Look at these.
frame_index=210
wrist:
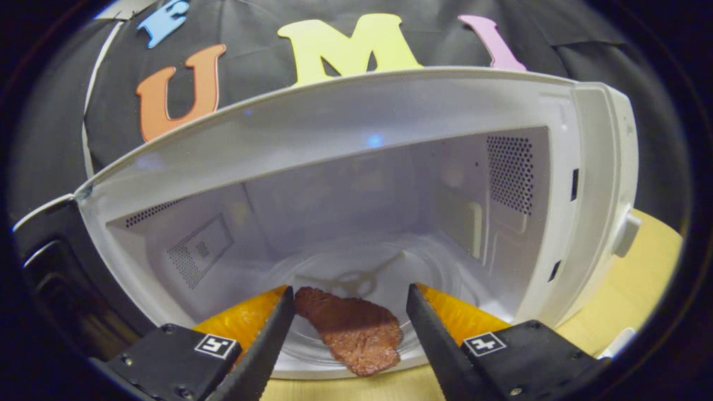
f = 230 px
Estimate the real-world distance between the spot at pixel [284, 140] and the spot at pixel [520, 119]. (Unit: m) 0.105m
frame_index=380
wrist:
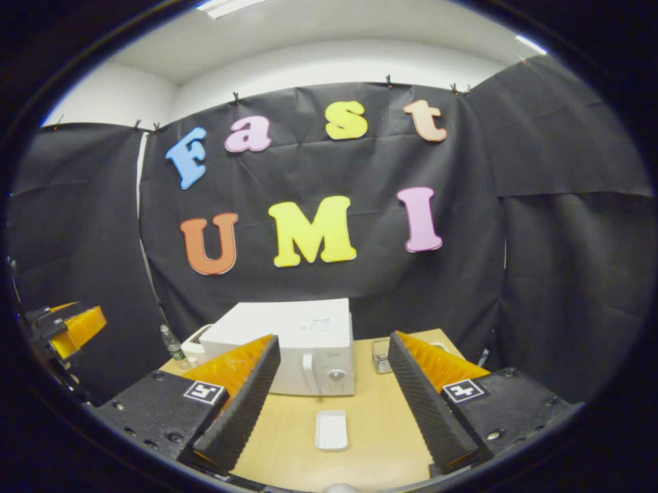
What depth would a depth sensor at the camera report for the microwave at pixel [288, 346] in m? 0.466m
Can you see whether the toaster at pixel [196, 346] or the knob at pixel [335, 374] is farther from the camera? The toaster
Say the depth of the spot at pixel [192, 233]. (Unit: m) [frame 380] 0.936m
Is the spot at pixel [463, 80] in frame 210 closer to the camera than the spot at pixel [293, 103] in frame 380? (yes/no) Yes
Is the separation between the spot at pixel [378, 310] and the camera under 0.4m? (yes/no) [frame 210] Yes
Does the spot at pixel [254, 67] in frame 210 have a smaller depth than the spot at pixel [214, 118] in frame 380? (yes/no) Yes
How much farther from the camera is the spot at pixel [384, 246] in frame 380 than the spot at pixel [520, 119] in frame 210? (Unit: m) 0.831m
